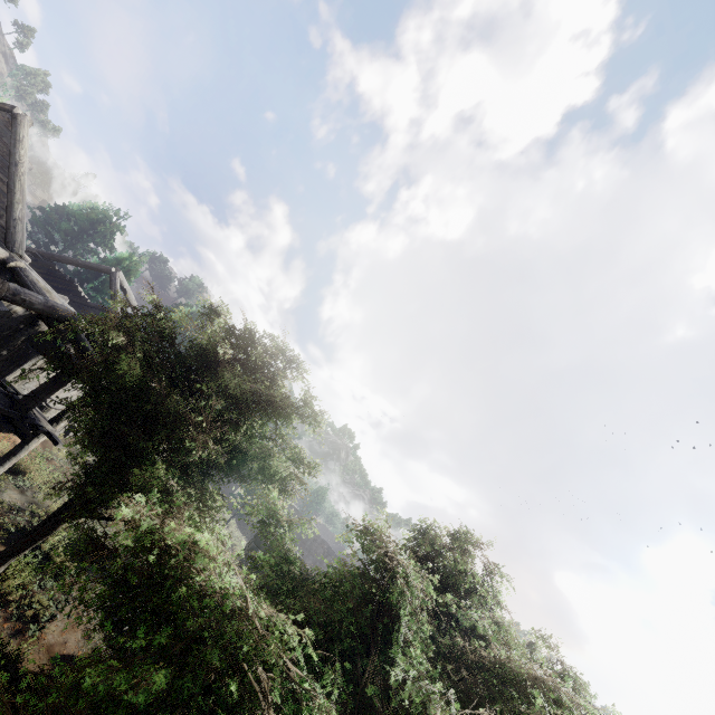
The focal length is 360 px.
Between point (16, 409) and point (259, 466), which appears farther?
point (16, 409)

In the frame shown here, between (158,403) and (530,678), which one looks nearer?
(530,678)

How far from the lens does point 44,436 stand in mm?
12633

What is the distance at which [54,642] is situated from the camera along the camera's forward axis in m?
9.01

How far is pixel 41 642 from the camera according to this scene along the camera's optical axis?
346 inches

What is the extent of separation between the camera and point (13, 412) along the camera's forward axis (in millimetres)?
9703

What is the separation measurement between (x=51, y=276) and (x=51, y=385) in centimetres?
1362

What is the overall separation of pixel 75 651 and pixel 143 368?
7.76 metres

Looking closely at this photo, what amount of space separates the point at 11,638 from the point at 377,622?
998 cm

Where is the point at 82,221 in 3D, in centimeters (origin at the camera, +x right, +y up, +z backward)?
(-2566, 1265, -3331)

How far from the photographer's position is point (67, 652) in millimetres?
9070

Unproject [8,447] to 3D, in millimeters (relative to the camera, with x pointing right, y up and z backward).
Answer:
(-13710, -3532, -14039)

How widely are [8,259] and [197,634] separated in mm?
12366

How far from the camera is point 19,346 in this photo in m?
9.38

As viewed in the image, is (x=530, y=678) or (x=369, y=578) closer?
(x=369, y=578)

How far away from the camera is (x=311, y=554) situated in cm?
4419

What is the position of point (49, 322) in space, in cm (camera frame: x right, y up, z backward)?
(-845, 97, -982)

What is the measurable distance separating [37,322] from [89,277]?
19207mm

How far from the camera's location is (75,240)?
3338 cm

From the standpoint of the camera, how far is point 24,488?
12.9 meters

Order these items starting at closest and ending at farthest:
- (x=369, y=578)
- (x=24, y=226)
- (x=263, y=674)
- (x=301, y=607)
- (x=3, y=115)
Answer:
1. (x=263, y=674)
2. (x=301, y=607)
3. (x=369, y=578)
4. (x=24, y=226)
5. (x=3, y=115)

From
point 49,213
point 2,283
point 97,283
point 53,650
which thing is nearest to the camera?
point 2,283

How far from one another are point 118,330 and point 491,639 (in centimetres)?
983
